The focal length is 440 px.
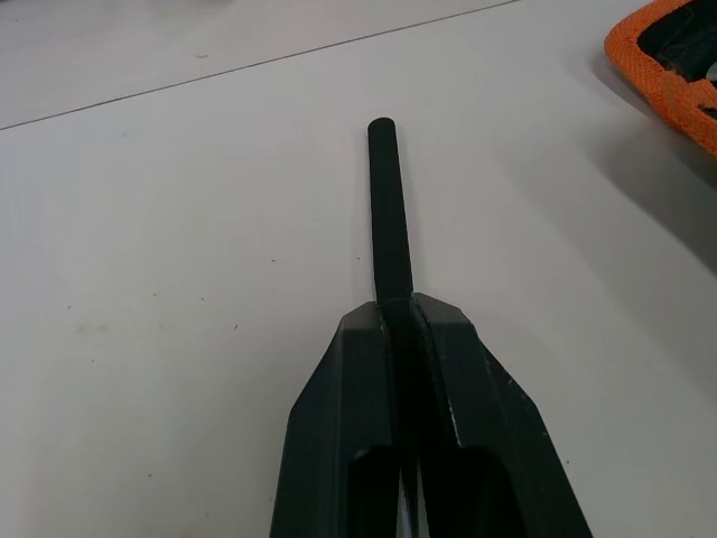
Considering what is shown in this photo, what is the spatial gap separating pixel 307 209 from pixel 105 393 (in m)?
0.071

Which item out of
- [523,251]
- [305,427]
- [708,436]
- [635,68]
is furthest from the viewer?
[635,68]

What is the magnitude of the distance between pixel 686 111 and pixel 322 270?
0.386ft

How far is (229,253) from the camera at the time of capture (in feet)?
0.412

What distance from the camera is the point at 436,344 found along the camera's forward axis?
70 mm

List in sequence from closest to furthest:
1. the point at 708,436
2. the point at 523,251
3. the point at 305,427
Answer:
the point at 305,427
the point at 708,436
the point at 523,251

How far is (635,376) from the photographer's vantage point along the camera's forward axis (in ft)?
0.312

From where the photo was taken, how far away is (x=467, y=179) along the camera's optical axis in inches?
5.20

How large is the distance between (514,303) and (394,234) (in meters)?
0.035

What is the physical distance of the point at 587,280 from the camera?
110 mm

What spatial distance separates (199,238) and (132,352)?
0.038 metres

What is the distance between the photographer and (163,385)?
0.103 metres

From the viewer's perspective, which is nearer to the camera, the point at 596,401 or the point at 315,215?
the point at 596,401

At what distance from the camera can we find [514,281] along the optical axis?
0.110 m

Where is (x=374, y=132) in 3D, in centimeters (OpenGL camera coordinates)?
(0.6, 4.5, -14.4)

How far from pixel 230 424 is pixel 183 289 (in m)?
0.042

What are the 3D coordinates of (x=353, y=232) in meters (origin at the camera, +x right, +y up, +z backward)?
(-0.001, 0.010, -0.123)

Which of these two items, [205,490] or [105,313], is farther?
[105,313]

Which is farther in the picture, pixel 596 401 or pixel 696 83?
pixel 696 83

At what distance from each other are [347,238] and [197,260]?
43mm

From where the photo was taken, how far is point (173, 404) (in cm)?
10.0

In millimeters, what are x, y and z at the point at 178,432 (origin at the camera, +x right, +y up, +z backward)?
(-39, -35, -96)

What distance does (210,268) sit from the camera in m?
0.123
